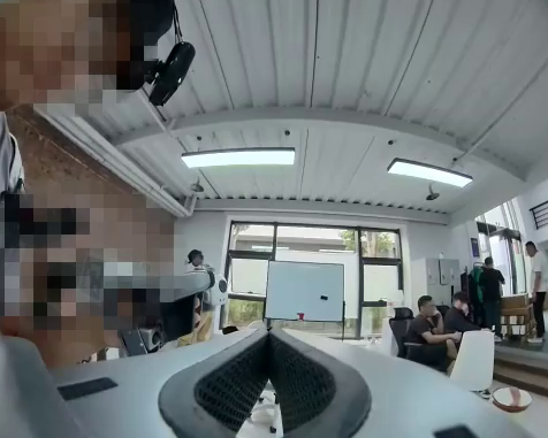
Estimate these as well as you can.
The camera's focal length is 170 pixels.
<question>Nearer to camera: the surface at (343, 91), or the surface at (188, 321)?</question>
<answer>Should be the surface at (188, 321).</answer>
<question>The surface at (307, 205) is how far from the camera? Report lengths in metres.</question>
<answer>Depth: 3.2 m.</answer>
<question>Which one is more distant from the lens: the surface at (409, 128) or the surface at (200, 178)?</question>
<answer>The surface at (200, 178) is deeper.</answer>
<question>For the surface at (371, 115) and the surface at (390, 186), which is farther from the camera?</question>
<answer>Looks like the surface at (390, 186).</answer>
